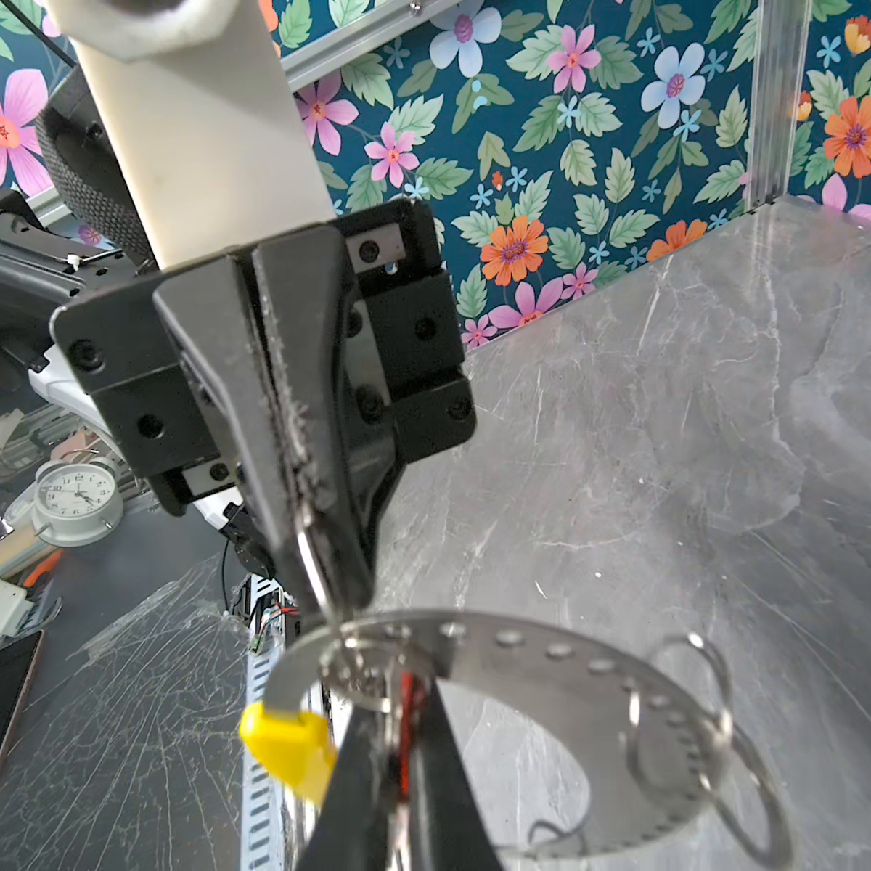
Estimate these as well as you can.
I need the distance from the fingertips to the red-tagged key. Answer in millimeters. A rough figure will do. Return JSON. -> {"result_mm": 20}
